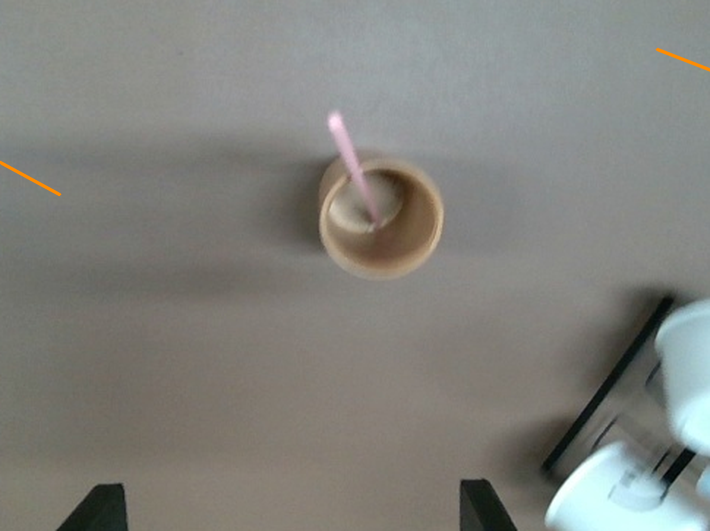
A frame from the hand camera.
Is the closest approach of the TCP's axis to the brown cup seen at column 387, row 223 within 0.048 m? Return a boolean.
False
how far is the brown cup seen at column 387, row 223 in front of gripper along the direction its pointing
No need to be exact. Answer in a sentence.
The approach depth from the fingertips to the brown cup seen at column 387, row 223 is about 0.33 m.
